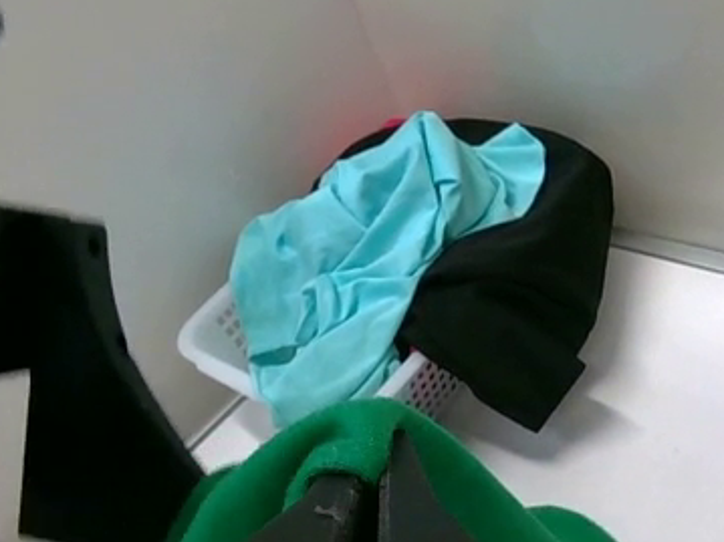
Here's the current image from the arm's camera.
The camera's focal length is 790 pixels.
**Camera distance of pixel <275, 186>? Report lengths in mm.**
846 millimetres.

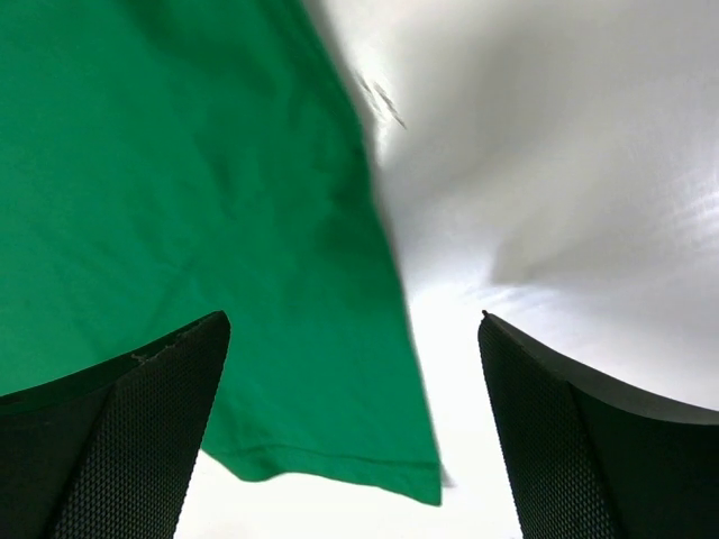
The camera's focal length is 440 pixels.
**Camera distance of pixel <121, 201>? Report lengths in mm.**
200 millimetres.

